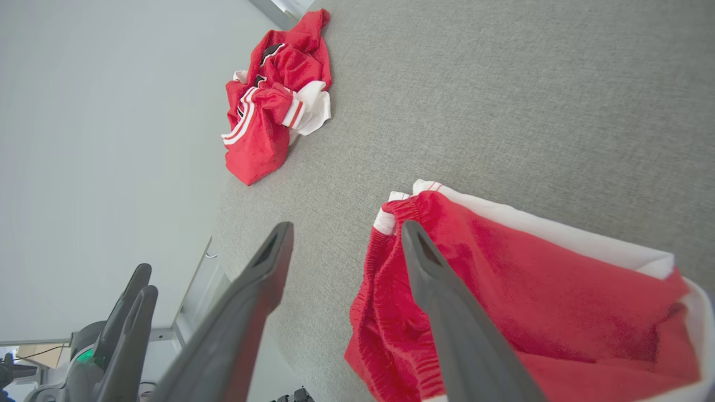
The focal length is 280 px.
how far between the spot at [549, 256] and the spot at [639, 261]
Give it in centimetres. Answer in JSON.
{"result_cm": 4.6}
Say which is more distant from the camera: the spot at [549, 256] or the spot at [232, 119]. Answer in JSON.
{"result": "spot at [232, 119]"}
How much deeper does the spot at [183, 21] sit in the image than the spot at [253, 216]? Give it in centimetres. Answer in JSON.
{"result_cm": 32.8}
